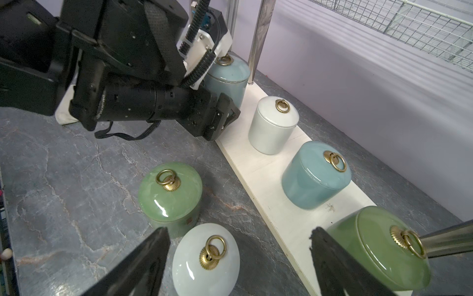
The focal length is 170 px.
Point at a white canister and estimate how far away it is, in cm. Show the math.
Location: (275, 121)
Opposite edges: (258, 150), (284, 99)
Size in the image = √((284 - 258)² + (150 - 99)²) = 57 px
Actual size ≈ 9.7 cm
Distance = focal length × actual size / size in the image = 170 × 9.7 / 57 = 28.9 cm
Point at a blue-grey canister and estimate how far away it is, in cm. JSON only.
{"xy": [317, 173], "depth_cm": 21.6}
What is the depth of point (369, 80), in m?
0.454
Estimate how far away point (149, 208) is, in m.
0.195
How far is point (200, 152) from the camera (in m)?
0.371
